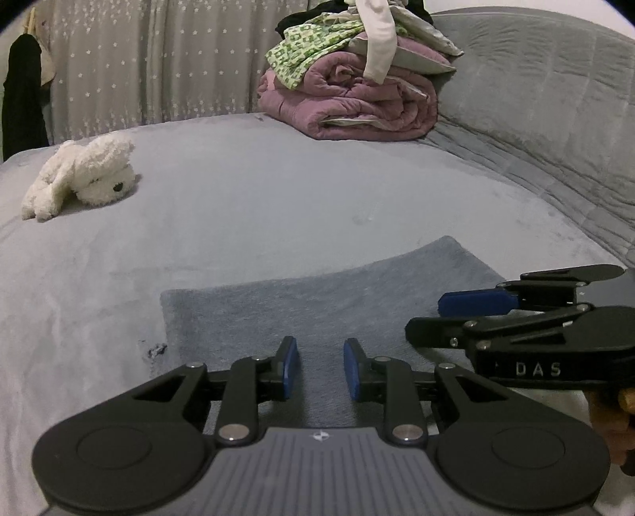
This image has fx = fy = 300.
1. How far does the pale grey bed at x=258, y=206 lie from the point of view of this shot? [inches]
16.6 inches
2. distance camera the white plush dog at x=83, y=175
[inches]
14.2 inches
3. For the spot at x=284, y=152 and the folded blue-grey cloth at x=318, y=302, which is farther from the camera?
the spot at x=284, y=152
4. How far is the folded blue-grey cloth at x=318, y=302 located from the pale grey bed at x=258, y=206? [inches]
10.3 inches
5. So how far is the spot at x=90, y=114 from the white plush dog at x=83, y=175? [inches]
82.9 inches
